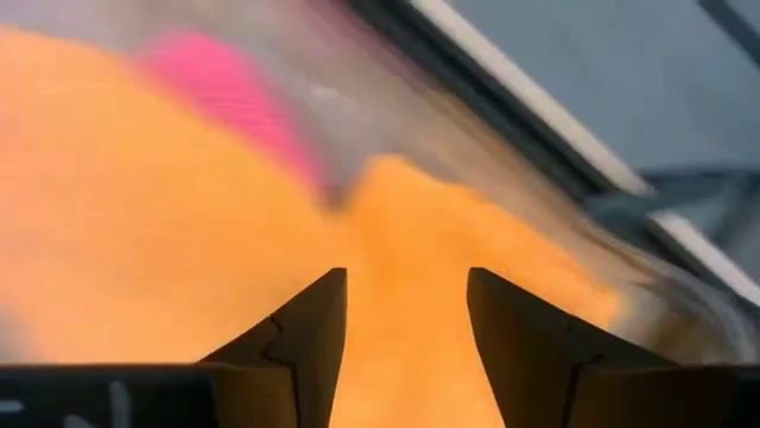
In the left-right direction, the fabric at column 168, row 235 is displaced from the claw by 12 centimetres left.
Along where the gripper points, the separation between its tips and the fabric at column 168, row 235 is 9 centimetres.
